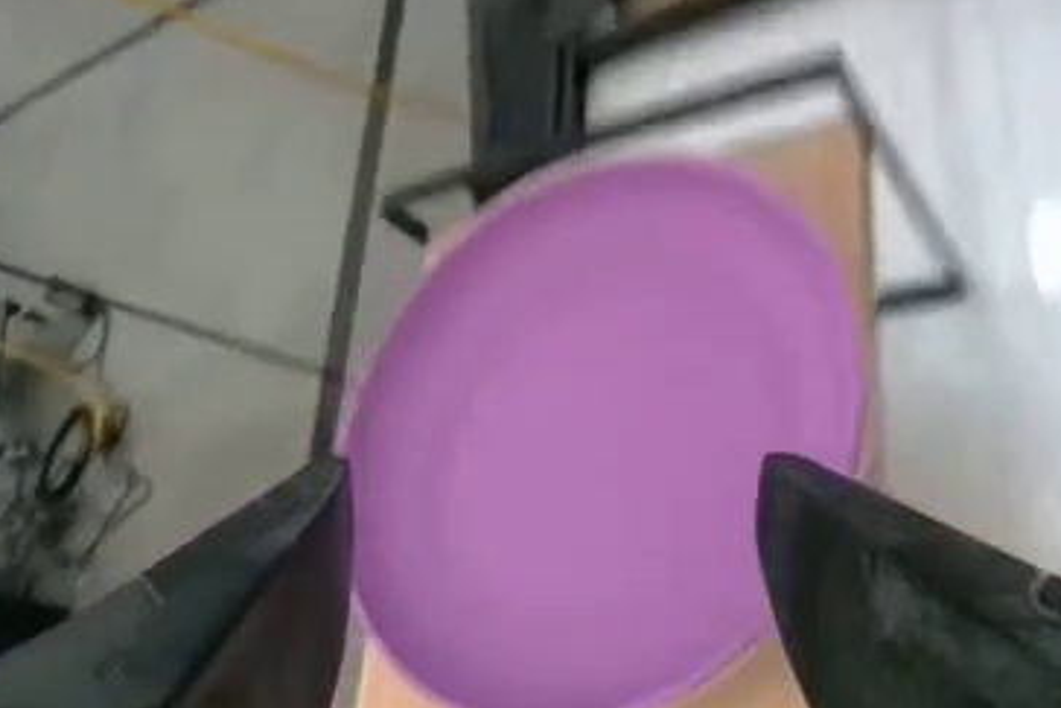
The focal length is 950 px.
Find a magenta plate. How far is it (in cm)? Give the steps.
Position in the image: (625, 348)
Edge pixels: (455, 704), (743, 178)
Apparent size = √((743 − 455)² + (704 − 178)²) = 600 px
True size ≈ 17.7 cm
Distance from the camera = focal length × true size / apparent size = 950 × 17.7 / 600 = 28.0 cm
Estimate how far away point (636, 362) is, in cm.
30.1
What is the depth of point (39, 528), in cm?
243.7
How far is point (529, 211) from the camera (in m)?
0.34
